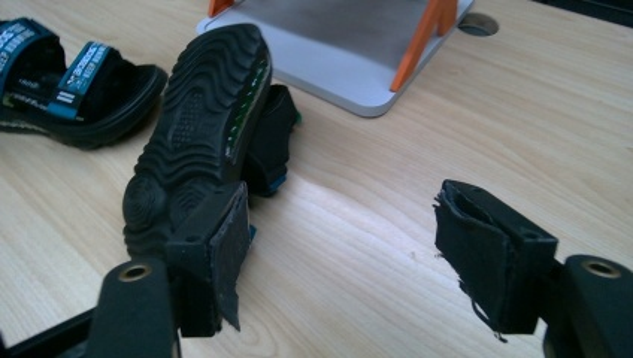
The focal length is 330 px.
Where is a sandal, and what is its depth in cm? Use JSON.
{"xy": [79, 103], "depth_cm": 24.7}
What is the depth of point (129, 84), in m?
0.286
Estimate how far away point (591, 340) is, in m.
0.051
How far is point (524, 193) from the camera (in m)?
0.249
